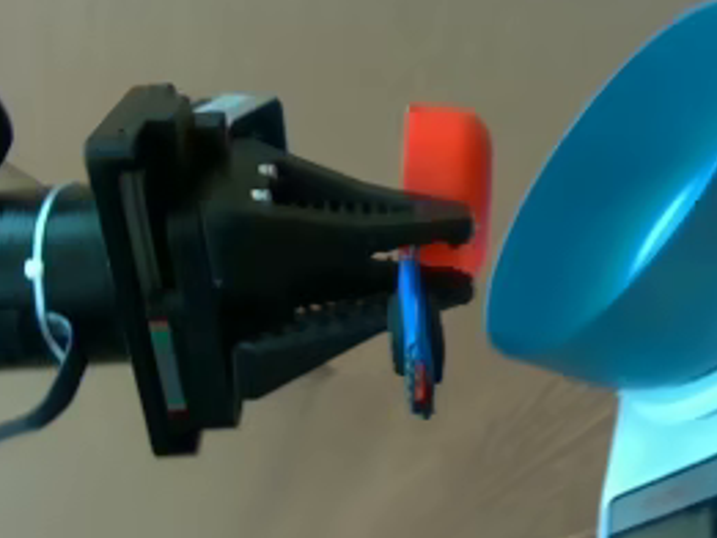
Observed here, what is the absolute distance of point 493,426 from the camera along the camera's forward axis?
0.59m

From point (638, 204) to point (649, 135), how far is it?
3.4cm

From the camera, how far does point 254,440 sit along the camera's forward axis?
1.11 metres

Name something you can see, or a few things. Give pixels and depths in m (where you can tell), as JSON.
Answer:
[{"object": "bowl", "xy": [677, 190]}, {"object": "scoop", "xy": [449, 155], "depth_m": 0.292}]

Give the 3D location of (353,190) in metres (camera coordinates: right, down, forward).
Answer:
(-0.001, -0.023, 0.274)

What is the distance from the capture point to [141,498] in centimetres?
101.6

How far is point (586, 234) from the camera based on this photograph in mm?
449

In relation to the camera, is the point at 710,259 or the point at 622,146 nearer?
the point at 710,259

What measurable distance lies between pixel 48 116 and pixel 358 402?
0.43 m

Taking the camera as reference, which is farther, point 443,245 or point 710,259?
point 710,259

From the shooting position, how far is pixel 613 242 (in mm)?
446

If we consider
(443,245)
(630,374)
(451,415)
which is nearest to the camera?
(443,245)

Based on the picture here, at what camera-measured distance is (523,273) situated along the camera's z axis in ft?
1.44

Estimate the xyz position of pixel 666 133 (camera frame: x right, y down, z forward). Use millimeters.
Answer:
(146, -64, 423)

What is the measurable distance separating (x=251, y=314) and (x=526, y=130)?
52.1 centimetres

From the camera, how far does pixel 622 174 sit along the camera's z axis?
1.443 feet

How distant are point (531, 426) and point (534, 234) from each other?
14.6cm

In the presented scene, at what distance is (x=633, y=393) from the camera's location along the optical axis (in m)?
0.37
